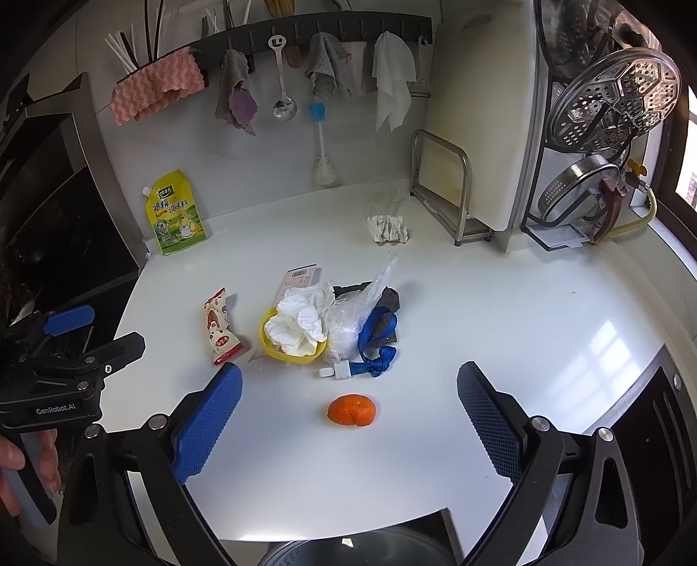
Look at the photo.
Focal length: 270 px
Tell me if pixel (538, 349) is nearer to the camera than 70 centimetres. Yes.
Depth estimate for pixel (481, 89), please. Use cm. Approximately 27.6 centimetres.
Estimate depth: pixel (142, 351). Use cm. Approximately 13.9 centimetres.
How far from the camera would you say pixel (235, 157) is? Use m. Approximately 0.459 metres.
